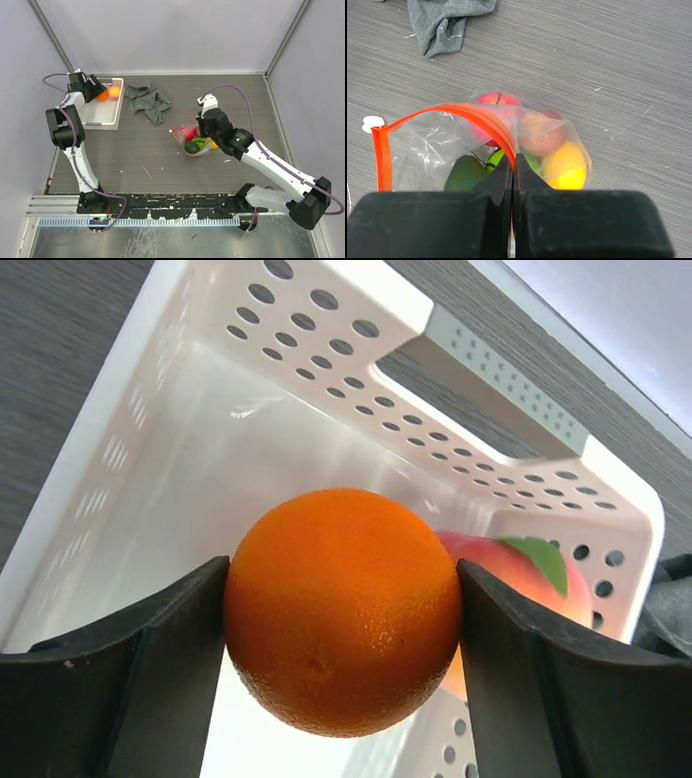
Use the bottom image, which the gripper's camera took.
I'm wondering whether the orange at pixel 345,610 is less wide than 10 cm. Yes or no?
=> yes
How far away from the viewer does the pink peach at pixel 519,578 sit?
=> ~16.1 cm
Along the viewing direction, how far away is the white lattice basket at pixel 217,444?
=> ~17.3 cm
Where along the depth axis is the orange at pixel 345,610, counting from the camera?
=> ~10.4 cm
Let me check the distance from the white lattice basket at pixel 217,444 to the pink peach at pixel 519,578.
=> ~13.1 cm
